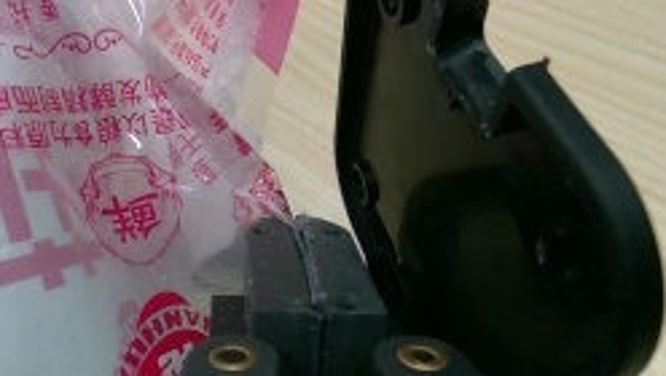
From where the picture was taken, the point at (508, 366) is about 71 mm away.
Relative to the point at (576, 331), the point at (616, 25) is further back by 245 mm.
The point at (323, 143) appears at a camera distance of 273 mm.
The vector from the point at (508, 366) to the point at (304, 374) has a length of 27 mm.
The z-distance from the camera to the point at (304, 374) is 81 mm.
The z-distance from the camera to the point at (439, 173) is 95 mm.
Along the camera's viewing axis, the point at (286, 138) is 274 mm out.
